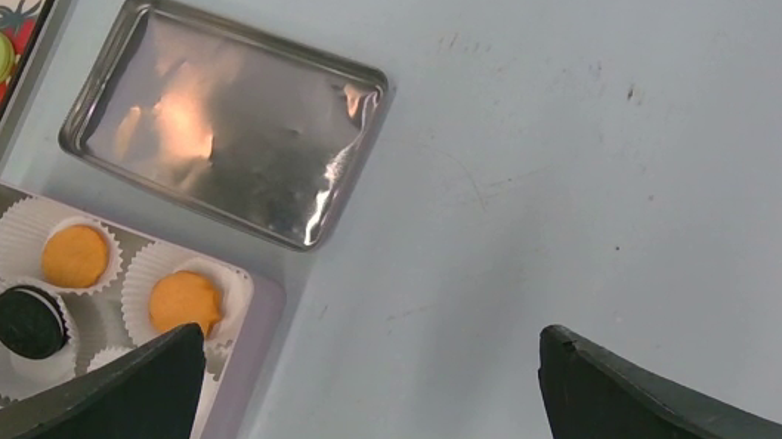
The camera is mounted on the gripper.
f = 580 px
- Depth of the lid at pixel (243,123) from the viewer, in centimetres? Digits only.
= 36.0
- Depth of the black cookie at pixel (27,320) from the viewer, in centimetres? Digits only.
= 33.6
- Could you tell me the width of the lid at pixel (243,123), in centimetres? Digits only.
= 12.0
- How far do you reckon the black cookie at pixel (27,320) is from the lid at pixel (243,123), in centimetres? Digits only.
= 17.3
